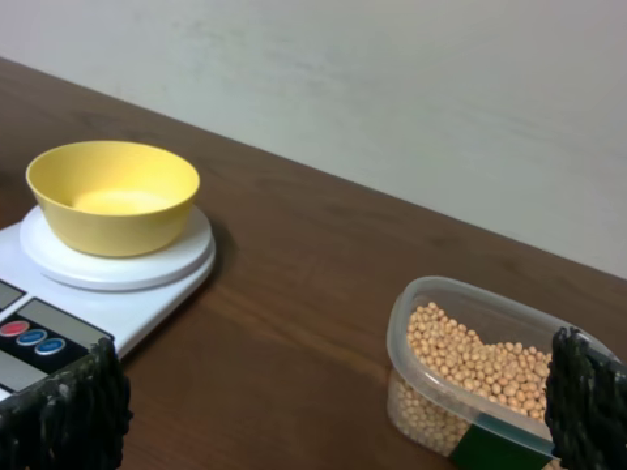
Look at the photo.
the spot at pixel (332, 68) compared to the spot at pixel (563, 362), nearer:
The spot at pixel (563, 362)
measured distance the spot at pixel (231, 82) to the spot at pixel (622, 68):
0.489 m
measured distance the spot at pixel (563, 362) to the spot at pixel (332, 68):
0.536 m
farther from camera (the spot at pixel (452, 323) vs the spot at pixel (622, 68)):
The spot at pixel (622, 68)
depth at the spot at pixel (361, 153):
0.596 m
